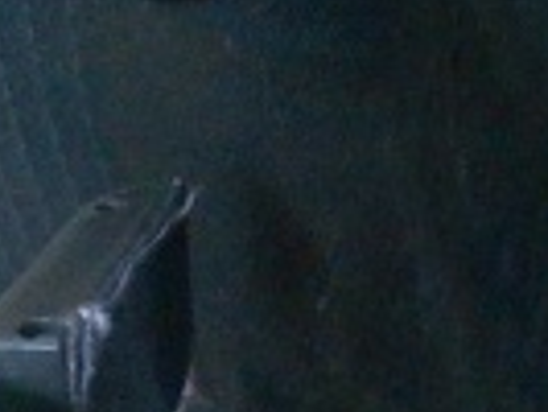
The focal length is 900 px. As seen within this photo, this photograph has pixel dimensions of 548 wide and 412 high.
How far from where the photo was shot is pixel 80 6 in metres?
0.171

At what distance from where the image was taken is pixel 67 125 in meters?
0.171

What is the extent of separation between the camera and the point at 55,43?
172 millimetres

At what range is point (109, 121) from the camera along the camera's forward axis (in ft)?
0.559

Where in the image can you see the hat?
[434,125]

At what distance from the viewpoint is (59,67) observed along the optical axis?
6.76 inches
